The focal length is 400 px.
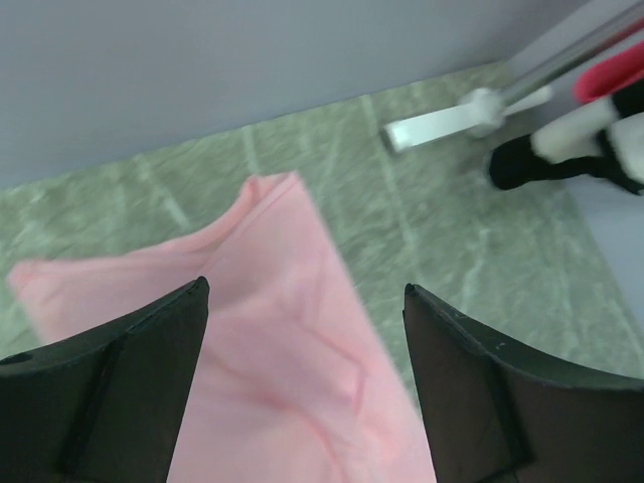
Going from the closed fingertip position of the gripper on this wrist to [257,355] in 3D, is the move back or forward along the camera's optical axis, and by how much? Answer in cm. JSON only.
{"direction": "forward", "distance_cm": 13.1}

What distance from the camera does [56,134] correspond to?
8.40 inches

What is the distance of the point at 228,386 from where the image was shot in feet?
0.870

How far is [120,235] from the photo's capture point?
0.254 metres

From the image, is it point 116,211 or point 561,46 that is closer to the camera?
point 116,211

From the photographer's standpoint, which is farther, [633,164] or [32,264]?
[633,164]

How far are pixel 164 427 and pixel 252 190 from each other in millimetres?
222

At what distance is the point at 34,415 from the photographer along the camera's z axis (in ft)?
0.200

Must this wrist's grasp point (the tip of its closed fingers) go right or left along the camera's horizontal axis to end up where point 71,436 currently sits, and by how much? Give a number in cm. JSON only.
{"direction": "left", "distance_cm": 3.9}

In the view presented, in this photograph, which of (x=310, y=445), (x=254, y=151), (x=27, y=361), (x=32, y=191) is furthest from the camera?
(x=254, y=151)

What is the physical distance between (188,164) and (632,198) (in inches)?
24.12

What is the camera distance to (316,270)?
32.5cm

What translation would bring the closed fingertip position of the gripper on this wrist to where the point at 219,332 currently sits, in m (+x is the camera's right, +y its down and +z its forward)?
(-0.064, 0.043, 0.122)

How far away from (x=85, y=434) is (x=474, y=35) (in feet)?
1.579

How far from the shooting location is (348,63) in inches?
12.72

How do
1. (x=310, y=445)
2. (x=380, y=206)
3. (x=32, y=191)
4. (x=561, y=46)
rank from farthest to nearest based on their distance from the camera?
1. (x=561, y=46)
2. (x=380, y=206)
3. (x=310, y=445)
4. (x=32, y=191)

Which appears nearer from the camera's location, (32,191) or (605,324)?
(32,191)

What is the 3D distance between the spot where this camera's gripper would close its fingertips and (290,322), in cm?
15.8

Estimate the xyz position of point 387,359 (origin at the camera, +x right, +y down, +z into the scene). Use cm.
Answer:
(5.8, 10.0, 33.9)

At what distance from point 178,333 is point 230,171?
0.683 ft

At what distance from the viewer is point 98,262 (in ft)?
0.797

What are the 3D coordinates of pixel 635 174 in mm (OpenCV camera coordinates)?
(244, -54, 301)

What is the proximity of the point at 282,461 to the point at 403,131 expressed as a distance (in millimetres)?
308

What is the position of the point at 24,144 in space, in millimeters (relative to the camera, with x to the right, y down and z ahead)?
(-158, -53, 208)

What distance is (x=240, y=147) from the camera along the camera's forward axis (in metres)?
0.317

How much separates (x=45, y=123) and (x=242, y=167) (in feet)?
0.452

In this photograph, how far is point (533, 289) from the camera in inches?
19.01
